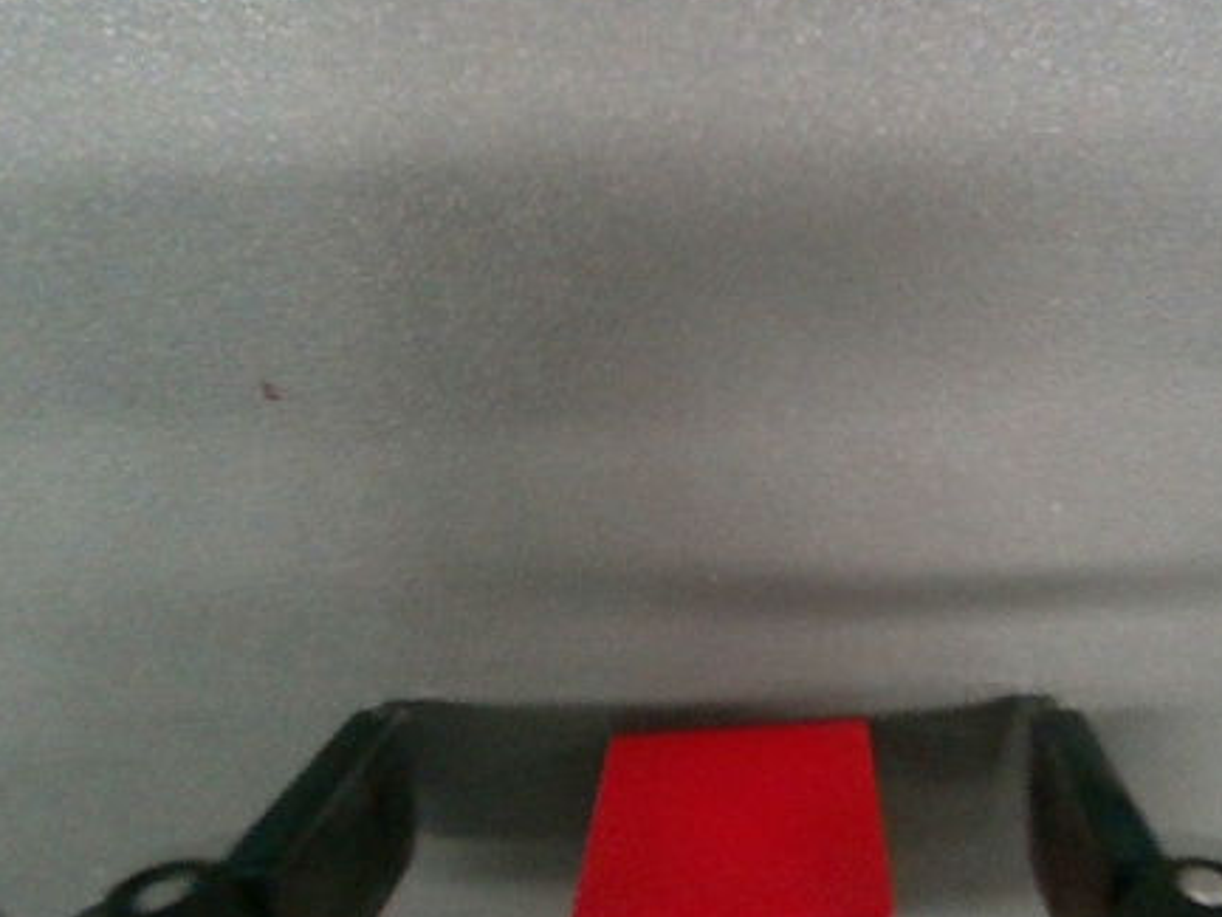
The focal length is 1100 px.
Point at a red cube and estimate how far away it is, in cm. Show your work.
Pixel: (735, 907)
Endpoints: (580, 894), (888, 880)
Size in pixels = sqrt((888 - 580)**2 + (894 - 880)**2) = 308 px
Physical size ~ 3.4 cm
Distance from the camera = focal length * physical size / size in pixels = 1100 * 3.4 / 308 = 12.1 cm
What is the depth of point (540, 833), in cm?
15.0
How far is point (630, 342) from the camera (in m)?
0.132
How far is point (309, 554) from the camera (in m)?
0.139
